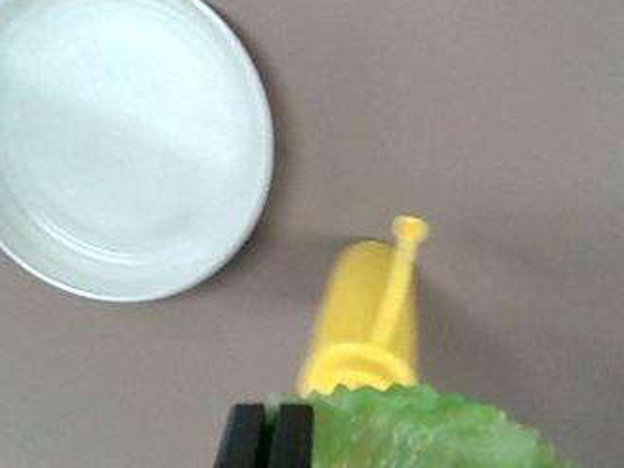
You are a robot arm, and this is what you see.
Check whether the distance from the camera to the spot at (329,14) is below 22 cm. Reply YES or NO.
NO
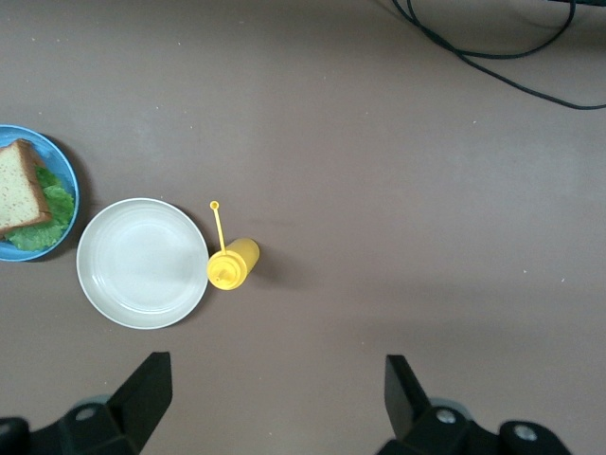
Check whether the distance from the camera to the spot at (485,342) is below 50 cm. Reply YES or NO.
NO
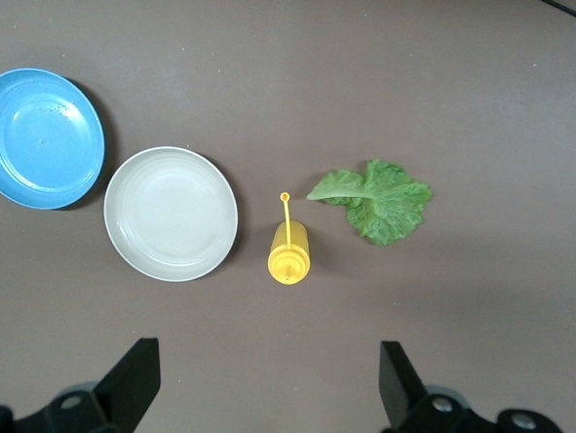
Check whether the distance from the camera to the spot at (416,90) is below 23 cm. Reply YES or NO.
NO
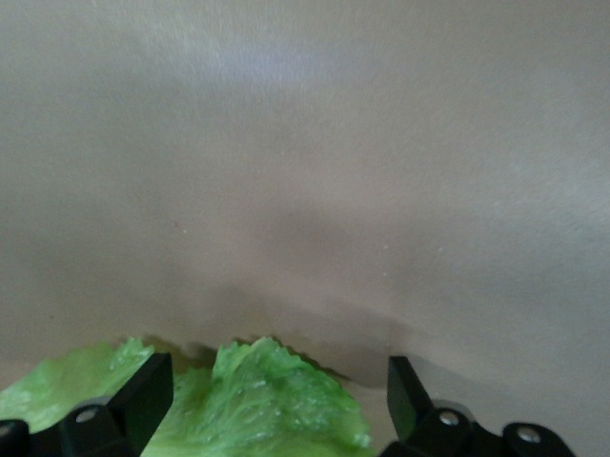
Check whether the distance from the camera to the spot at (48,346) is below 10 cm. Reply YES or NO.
NO
